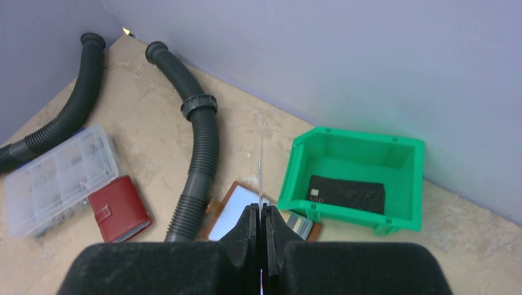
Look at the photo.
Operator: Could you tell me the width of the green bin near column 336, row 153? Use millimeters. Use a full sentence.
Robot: The width across the green bin near column 336, row 153 works out to 123 millimeters.
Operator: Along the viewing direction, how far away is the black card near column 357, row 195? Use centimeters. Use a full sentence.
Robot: From the viewpoint of this photo, the black card near column 357, row 195 is 40.7 centimeters away.
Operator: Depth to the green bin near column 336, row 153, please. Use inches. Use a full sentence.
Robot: Along the camera's viewing axis, the green bin near column 336, row 153 is 16.8 inches out.
